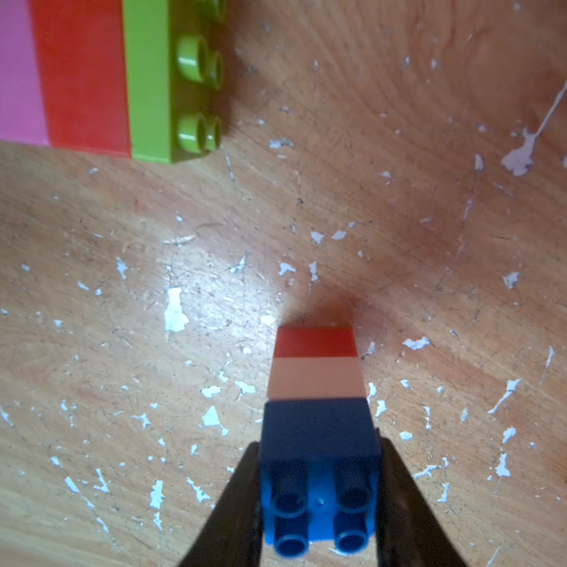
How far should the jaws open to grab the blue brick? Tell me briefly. I'd say 1.2 inches.
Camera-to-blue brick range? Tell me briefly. About 3.1 inches.
